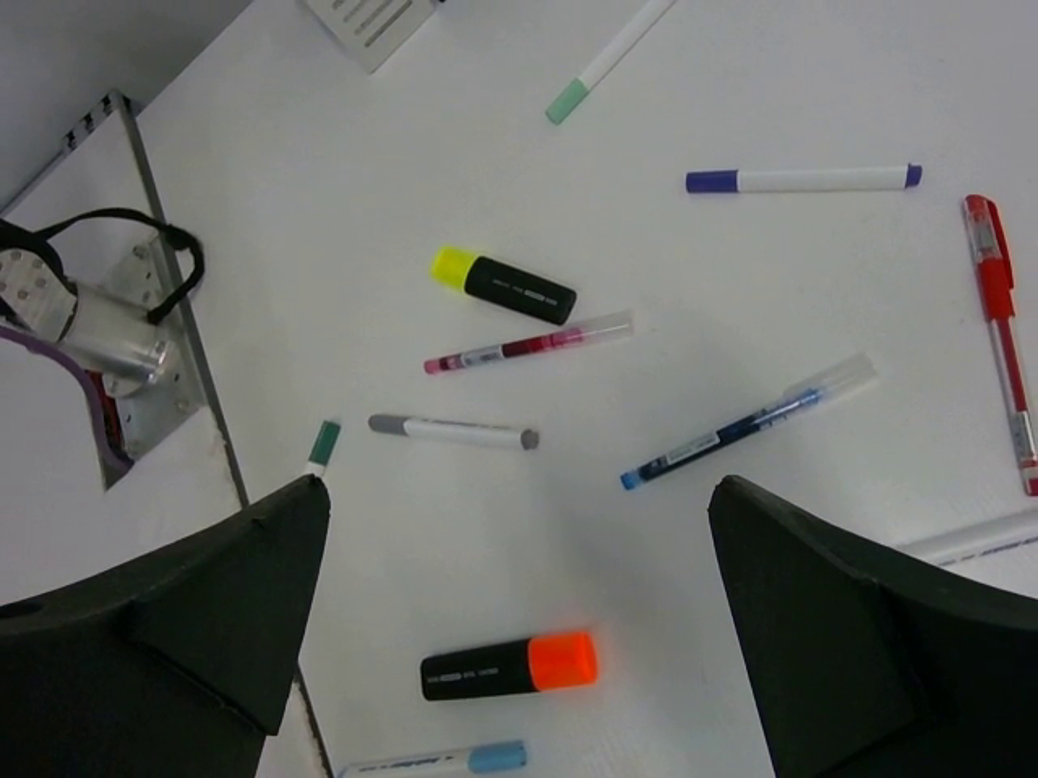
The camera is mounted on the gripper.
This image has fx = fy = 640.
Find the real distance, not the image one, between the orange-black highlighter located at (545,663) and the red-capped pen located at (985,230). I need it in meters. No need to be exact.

0.31 m

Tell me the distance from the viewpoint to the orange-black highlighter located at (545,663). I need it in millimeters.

335 mm

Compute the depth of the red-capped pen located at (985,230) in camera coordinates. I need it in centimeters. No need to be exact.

31 cm

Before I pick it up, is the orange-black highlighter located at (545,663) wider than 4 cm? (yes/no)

no

